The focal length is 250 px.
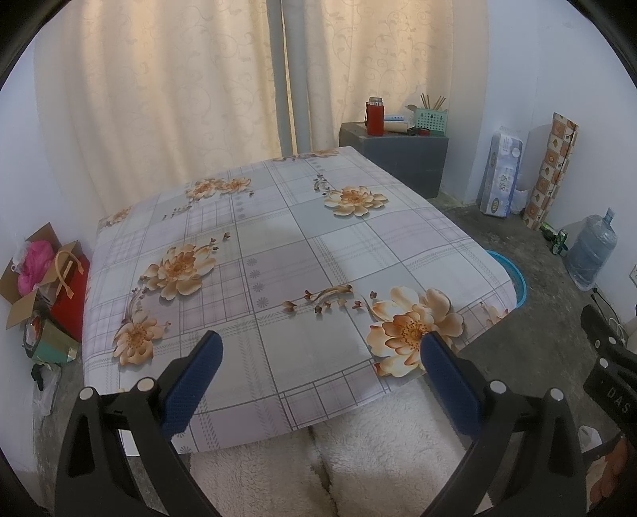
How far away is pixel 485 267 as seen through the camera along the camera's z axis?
299 millimetres

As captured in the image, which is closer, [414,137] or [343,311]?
[343,311]

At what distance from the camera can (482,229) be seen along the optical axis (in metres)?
1.12

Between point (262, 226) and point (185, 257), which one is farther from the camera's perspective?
point (262, 226)

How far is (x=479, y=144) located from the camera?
101.8 cm

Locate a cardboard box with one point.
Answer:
(28,274)

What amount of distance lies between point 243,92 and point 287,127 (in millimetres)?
285

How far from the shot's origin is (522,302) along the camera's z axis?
21.91 inches

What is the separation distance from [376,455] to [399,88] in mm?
1568

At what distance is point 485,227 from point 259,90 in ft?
4.47

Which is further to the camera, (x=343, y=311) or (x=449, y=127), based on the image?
(x=449, y=127)

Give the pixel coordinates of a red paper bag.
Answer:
[73, 294]

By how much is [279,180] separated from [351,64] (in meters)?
0.99

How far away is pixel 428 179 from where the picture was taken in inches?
48.16

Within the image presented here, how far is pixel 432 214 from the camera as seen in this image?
1.309 ft

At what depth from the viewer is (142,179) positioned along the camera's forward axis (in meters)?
0.93

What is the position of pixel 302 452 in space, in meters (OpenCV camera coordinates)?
(-0.016, 0.187, 0.195)

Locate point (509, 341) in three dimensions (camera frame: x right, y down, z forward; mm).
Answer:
(710, 272, 672)

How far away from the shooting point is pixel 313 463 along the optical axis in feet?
0.63
